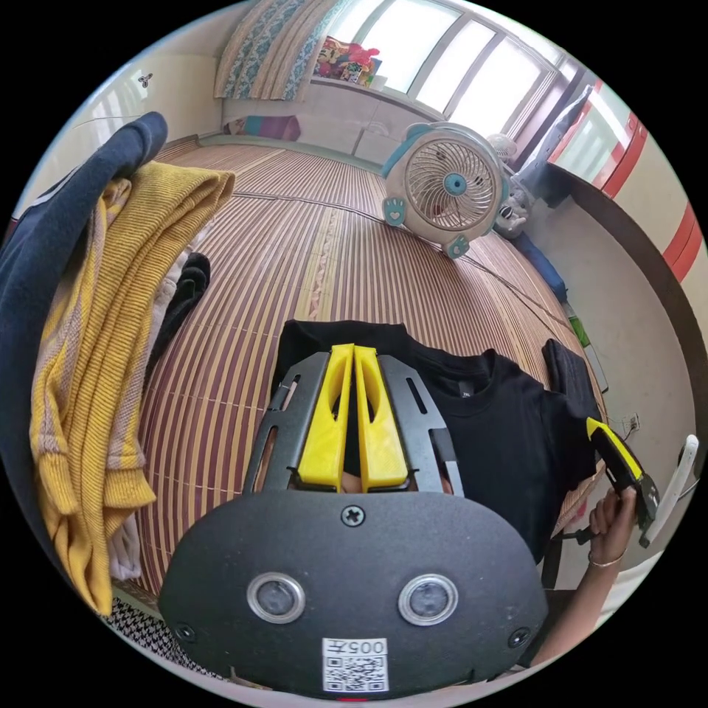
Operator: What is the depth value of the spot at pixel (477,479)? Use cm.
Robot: 23.4 centimetres
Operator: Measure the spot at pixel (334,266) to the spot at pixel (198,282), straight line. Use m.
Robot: 0.212 metres
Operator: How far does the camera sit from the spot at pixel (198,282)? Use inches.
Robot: 8.1 inches
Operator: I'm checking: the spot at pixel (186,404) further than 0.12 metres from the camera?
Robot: yes
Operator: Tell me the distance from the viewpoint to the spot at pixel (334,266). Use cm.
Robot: 32.9 centimetres
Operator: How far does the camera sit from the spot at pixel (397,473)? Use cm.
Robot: 6.3 centimetres
